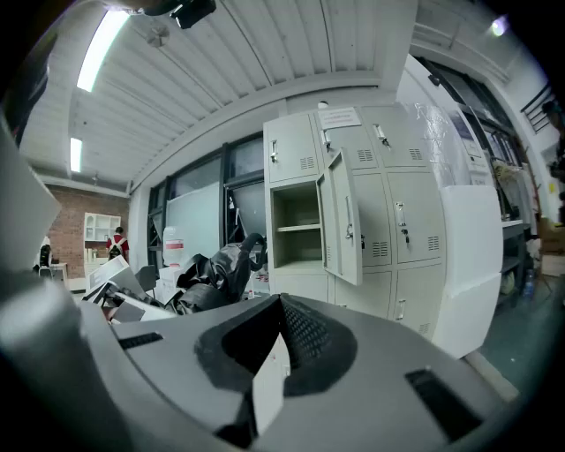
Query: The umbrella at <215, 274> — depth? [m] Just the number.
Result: 0.151
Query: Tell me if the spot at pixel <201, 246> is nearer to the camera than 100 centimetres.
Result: no
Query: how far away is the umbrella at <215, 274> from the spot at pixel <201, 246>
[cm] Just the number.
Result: 202.7
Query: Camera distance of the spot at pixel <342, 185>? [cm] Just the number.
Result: 41.0
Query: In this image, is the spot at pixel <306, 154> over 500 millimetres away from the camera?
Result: yes
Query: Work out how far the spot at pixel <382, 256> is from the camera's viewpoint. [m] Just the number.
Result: 0.489
